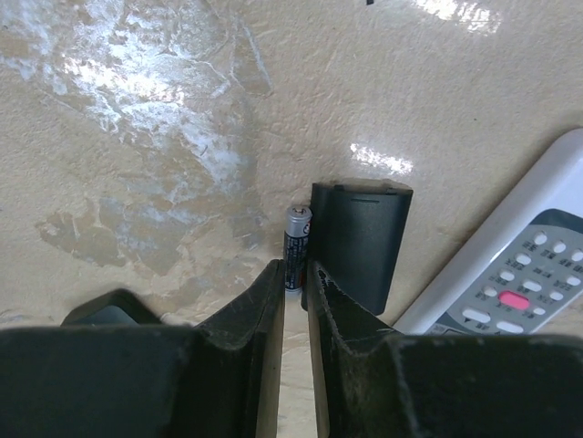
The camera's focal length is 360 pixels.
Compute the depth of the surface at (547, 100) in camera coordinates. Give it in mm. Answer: 122 millimeters
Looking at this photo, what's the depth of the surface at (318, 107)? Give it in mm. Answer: 124 millimeters
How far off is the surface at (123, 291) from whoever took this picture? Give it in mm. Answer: 169 millimeters
